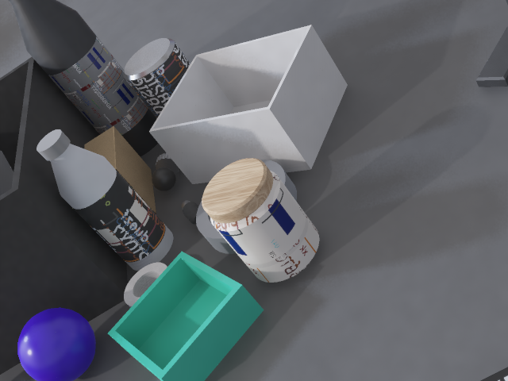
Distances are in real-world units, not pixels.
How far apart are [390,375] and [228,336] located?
0.520 feet

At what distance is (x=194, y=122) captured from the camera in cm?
80.4

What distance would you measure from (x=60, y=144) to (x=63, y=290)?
0.150 metres

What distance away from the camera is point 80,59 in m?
0.920

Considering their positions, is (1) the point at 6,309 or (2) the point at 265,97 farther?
(2) the point at 265,97

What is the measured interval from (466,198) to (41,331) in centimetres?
39.8

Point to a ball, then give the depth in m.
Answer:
(56, 345), 0.714 m

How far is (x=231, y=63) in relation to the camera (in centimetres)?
90.0

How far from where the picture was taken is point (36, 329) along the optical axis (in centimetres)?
72.1

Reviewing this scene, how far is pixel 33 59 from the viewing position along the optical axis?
37.28 inches

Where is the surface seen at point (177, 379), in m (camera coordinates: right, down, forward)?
(-0.064, 0.157, 0.648)

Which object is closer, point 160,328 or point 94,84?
point 160,328

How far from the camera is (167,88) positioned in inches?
36.00

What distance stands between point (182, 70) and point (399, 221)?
14.38 inches

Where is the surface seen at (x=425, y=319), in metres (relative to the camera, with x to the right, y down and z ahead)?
(0.129, 0.097, 0.587)

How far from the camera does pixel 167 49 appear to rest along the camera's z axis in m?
0.909

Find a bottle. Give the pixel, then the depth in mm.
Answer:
[106, 202], 770 mm

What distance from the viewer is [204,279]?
74.0cm

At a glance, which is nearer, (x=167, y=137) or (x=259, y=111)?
(x=259, y=111)
